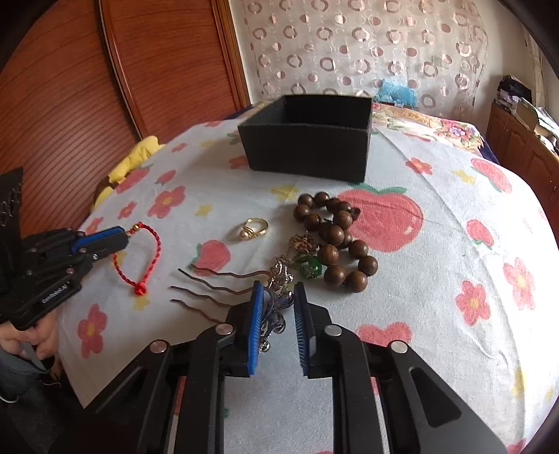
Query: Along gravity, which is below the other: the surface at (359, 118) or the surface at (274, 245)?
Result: The surface at (274, 245).
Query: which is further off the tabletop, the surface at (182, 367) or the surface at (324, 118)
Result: The surface at (182, 367).
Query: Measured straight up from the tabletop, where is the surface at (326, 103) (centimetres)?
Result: Approx. 4.4 centimetres.
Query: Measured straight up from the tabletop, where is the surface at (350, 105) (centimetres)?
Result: Approx. 4.4 centimetres.
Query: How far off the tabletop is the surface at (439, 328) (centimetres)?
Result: Approx. 0.0 centimetres.
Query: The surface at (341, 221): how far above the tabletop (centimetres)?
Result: Approx. 2.0 centimetres.
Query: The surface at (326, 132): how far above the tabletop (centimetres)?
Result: Approx. 5.2 centimetres.
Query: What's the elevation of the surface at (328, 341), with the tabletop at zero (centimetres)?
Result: Approx. 4.3 centimetres.
